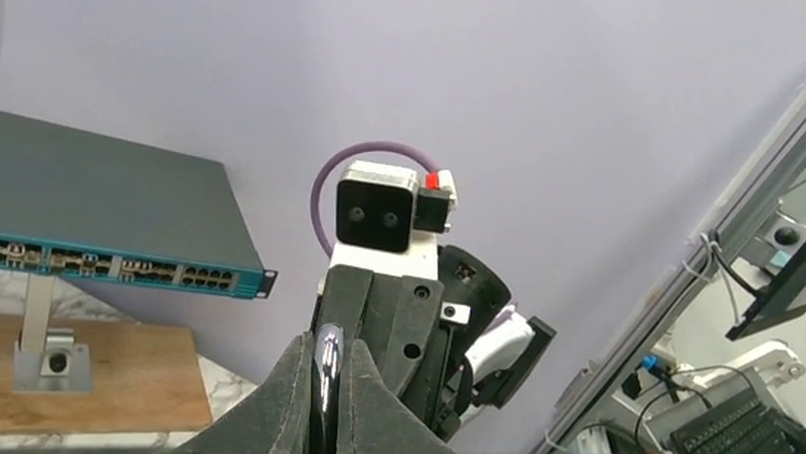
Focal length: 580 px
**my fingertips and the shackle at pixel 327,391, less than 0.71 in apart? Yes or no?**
no

